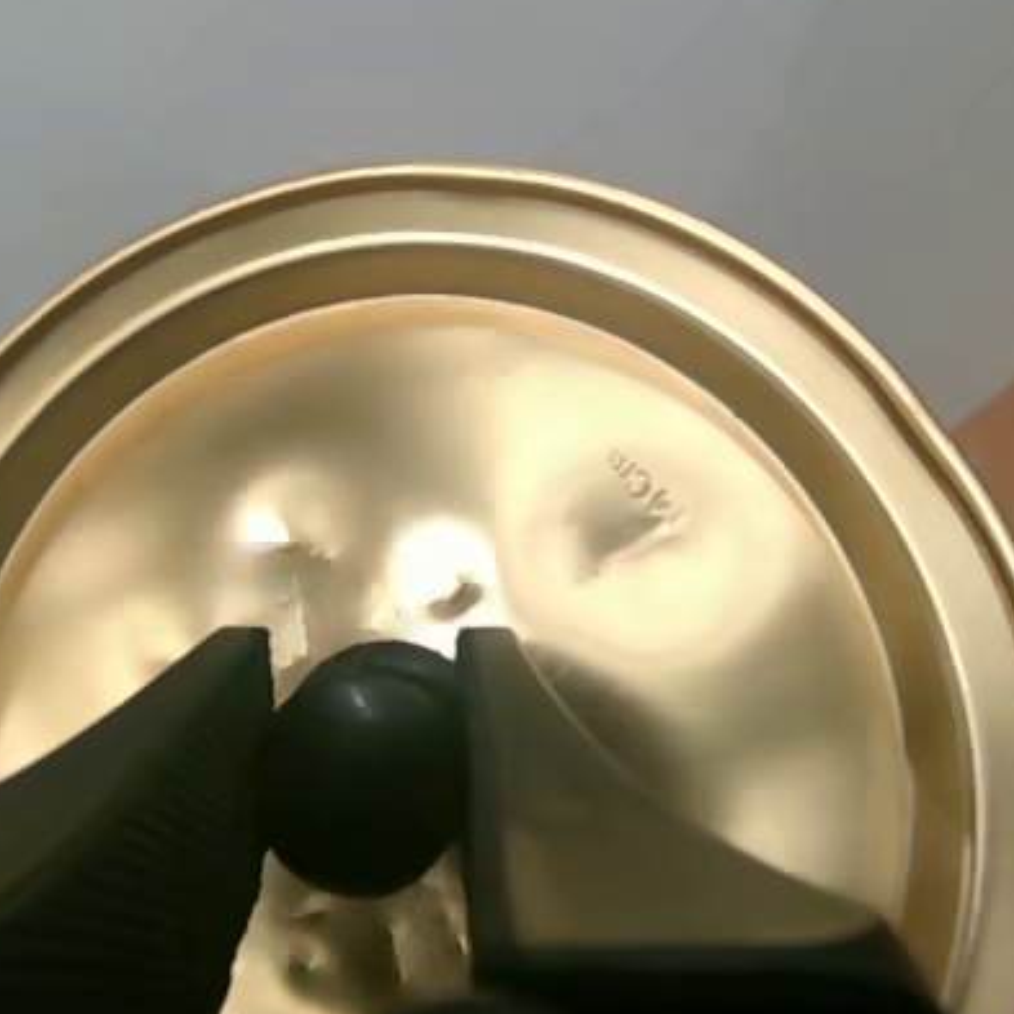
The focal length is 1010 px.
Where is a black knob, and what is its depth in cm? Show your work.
Pixel: (365, 759)
Endpoints: (362, 643), (362, 896)
Size in the image = 896 - 643 = 253 px
True size: about 2.7 cm
Distance = focal length * true size / size in the image = 1010 * 2.7 / 253 = 10.8 cm
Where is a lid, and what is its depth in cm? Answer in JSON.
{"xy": [383, 403], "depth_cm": 14.7}
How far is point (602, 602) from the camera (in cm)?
13.8
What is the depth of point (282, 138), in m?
0.32
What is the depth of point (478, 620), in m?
0.14
